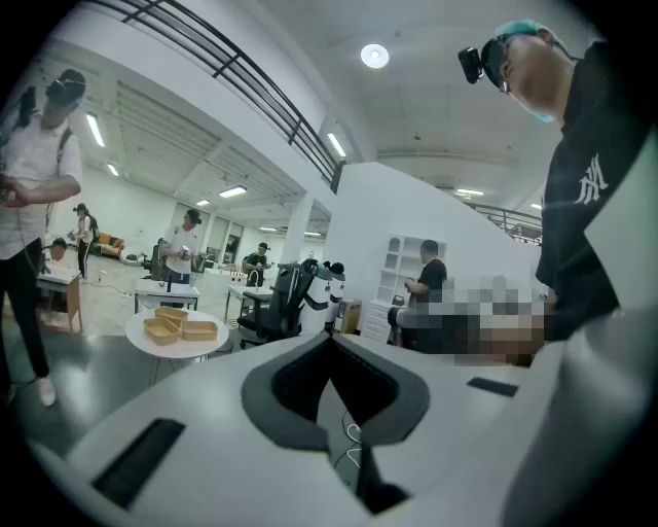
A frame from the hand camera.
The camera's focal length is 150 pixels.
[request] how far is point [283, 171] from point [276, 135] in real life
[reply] 21.1 in.
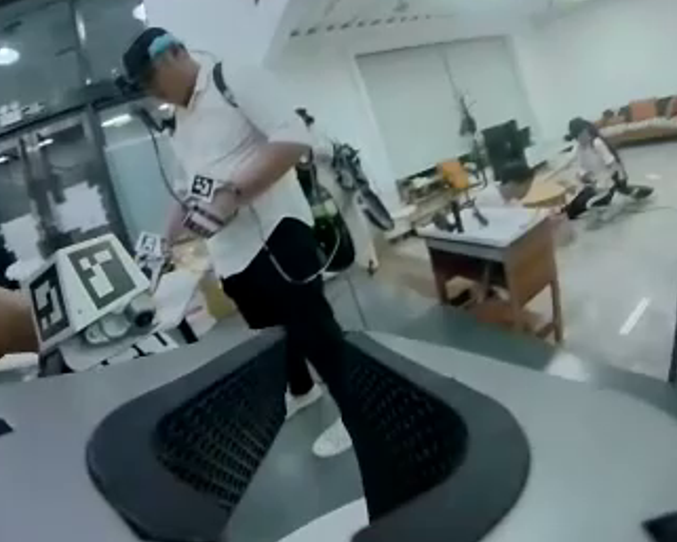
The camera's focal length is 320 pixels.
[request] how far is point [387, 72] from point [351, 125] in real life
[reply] 39.9 in.
